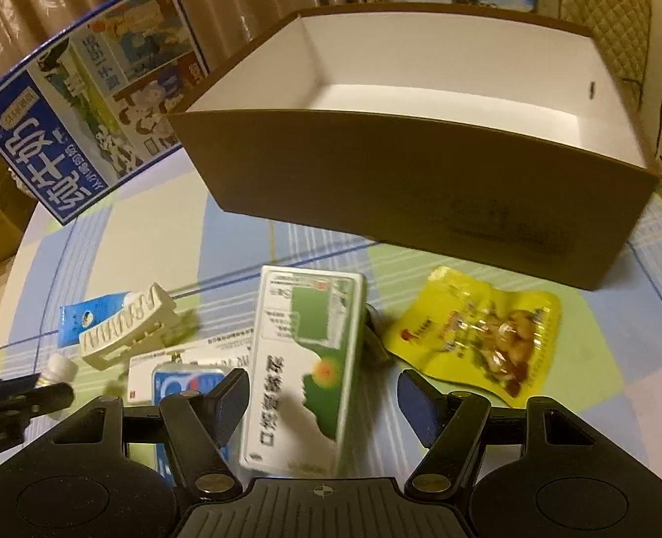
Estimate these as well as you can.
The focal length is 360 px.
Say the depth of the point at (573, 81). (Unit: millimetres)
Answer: ~305 millimetres
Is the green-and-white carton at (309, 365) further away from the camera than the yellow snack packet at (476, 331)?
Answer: Nope
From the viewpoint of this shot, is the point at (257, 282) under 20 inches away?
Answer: Yep
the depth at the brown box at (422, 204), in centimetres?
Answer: ~23.8 centimetres
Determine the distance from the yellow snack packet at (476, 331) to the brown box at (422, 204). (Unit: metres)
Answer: ~0.090 metres
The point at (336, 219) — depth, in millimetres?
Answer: ~294 millimetres
